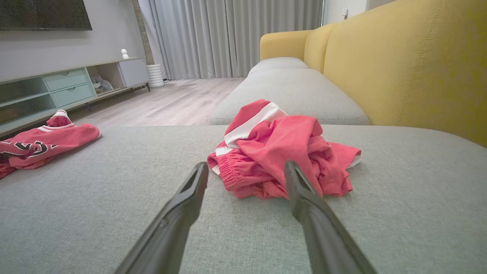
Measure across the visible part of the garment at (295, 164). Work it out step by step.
Physical size ≈ 16.7 cm
Opposite edges: (223, 139), (350, 183)
Size in pixels = √((350 - 223)² + (183 - 139)²) = 134 px
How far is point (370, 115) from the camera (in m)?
0.642
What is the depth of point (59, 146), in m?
0.357
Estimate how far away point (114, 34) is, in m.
2.588
